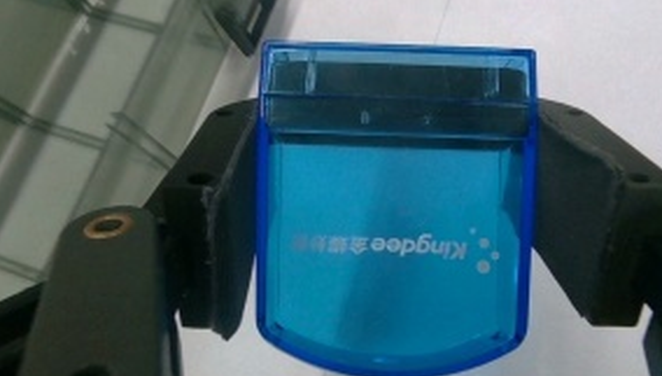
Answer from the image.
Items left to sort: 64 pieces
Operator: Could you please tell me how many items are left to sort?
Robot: There are 64 pieces left to sort.
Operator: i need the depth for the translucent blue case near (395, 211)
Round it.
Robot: Around 8 cm.
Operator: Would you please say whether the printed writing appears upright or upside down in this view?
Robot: Upside down
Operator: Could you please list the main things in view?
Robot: Translucent blue case, black gripper jaws, pale surface, greenish clear panels
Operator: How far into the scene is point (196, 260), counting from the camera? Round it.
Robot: Looks like 7 cm.
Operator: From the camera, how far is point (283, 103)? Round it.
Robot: The depth is 9 cm.
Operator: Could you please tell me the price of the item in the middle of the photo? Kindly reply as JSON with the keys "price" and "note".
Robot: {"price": null, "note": "The price can't be told from the photo."}
